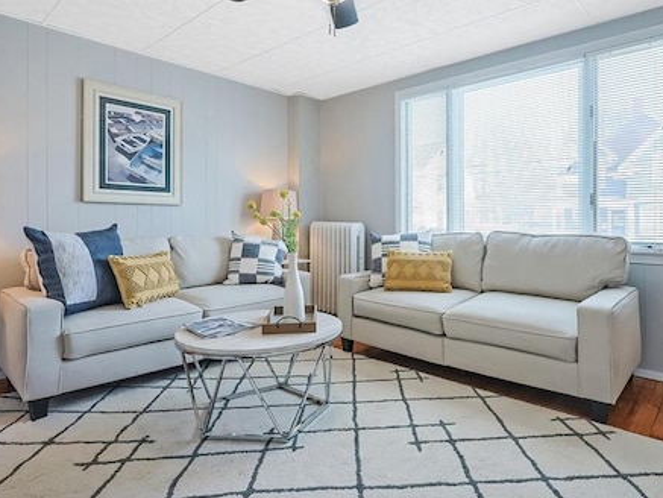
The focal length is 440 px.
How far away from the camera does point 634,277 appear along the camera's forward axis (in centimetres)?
283

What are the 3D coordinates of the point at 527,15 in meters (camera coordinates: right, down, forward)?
(1.33, -1.58, 2.80)

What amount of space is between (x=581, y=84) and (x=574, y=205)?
89 cm

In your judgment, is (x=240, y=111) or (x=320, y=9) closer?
(x=320, y=9)

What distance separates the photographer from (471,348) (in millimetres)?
2650

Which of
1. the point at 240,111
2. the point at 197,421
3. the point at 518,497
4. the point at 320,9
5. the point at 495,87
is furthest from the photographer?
the point at 240,111

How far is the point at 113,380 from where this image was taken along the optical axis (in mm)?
2652

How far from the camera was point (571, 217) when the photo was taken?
3.14 meters

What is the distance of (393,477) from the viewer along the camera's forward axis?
181cm

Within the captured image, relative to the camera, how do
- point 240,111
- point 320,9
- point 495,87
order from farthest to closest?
point 240,111 → point 495,87 → point 320,9

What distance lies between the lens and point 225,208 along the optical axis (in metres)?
4.28

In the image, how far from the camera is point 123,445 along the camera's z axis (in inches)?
84.1

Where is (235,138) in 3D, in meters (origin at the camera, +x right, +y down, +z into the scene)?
(-0.93, -1.10, 4.33)

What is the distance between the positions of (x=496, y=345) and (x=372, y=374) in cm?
85

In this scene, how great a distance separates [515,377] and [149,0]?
3144 mm

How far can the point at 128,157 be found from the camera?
3611 mm

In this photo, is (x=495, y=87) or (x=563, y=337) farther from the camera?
(x=495, y=87)

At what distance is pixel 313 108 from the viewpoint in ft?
16.0

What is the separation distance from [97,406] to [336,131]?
338cm

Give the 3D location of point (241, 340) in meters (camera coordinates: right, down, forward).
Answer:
(-0.41, 0.42, 2.08)

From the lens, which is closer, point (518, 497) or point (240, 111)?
point (518, 497)

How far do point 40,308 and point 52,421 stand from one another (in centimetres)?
59

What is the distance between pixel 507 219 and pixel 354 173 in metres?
1.72
